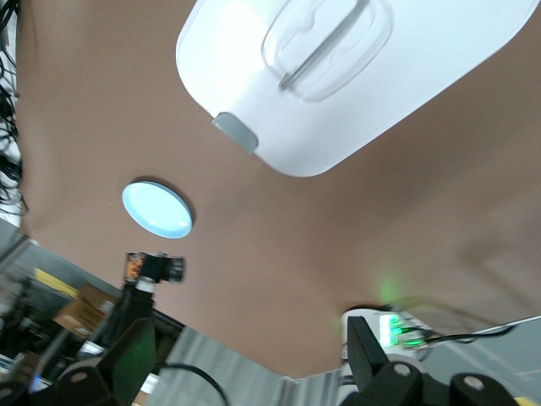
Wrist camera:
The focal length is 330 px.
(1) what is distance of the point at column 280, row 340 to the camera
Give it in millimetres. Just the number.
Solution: 1128
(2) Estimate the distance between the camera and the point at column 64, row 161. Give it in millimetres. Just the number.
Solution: 807
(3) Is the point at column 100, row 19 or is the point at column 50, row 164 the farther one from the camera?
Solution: point at column 50, row 164
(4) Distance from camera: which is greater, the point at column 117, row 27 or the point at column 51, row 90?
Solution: point at column 51, row 90
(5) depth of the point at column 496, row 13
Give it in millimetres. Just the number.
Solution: 273
